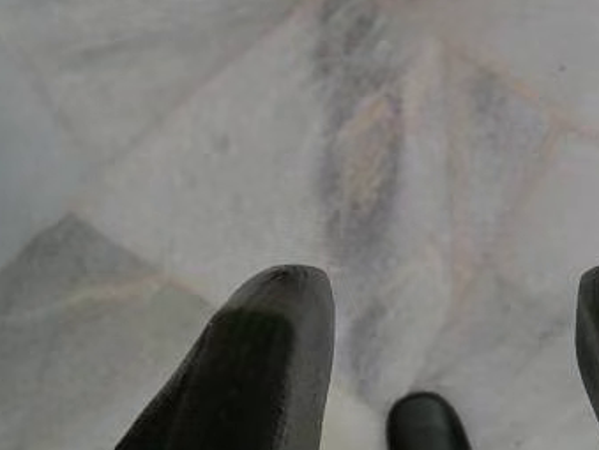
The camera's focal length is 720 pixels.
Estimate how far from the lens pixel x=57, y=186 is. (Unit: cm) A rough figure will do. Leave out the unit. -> 69
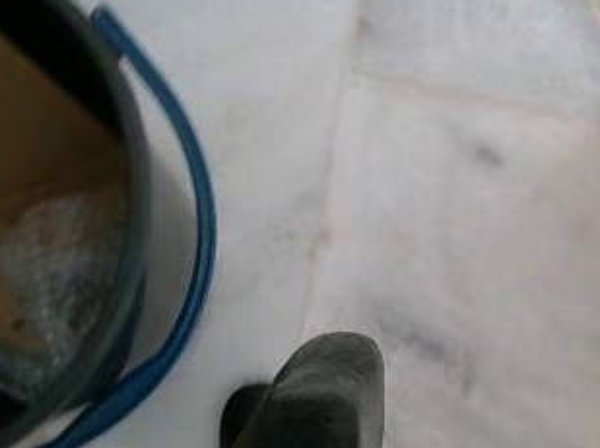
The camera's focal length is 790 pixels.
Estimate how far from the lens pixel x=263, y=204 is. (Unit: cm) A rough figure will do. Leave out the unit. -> 65
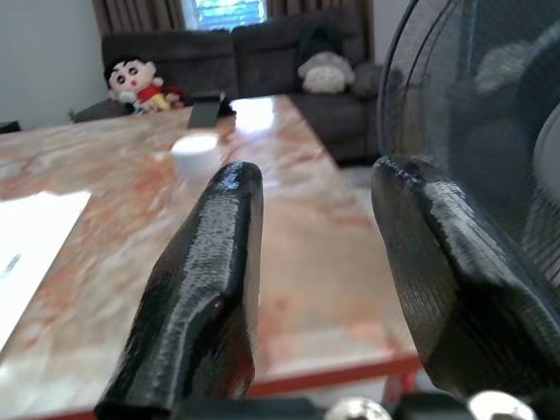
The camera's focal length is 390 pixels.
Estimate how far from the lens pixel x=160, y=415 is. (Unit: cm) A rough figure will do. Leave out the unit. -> 5
